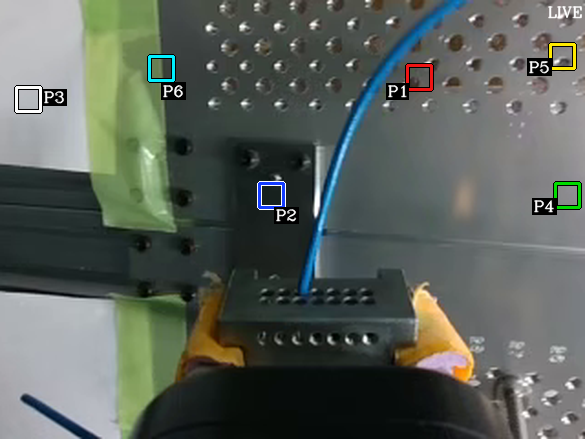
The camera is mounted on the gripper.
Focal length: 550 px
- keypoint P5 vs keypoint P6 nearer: Keypoint P5
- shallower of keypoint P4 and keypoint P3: Keypoint P4
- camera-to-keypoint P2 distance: 12 inches
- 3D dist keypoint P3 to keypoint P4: 12 inches
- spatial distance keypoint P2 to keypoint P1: 4 inches
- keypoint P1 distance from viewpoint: 11 inches
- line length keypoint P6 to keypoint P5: 8 inches
